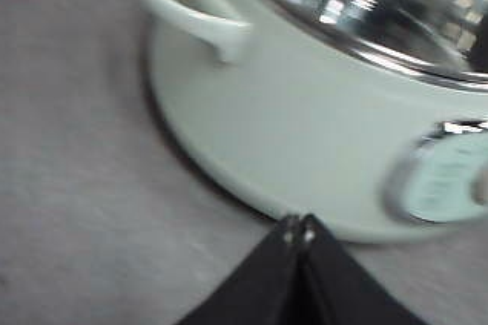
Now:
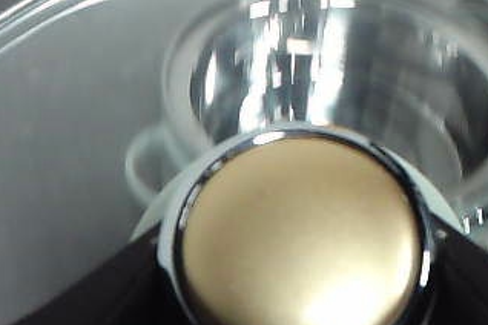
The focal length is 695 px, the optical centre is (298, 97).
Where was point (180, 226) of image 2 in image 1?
moved
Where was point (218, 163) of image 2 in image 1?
moved
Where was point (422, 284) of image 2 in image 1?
on the gripper
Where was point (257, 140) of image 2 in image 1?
moved
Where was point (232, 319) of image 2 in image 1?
moved
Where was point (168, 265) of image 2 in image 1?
on the gripper
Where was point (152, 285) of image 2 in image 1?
on the gripper
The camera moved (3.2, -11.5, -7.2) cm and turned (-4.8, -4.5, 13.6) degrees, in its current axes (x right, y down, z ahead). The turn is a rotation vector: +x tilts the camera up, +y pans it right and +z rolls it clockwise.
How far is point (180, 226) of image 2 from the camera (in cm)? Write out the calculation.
Match in image 1: it moved, so can't triangulate
Depth: about 10.5 cm
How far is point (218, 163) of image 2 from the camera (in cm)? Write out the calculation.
Match in image 1: it moved, so can't triangulate
Depth: about 11.0 cm
